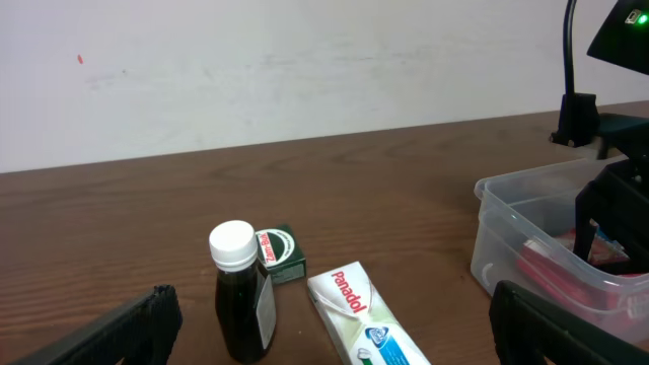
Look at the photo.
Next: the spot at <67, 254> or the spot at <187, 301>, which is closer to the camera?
spot at <187, 301>
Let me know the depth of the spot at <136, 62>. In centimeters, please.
50.4
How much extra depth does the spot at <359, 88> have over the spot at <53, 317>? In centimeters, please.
31.3
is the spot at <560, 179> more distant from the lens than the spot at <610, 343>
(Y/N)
Y
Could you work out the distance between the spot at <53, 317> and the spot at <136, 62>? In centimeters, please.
37.8
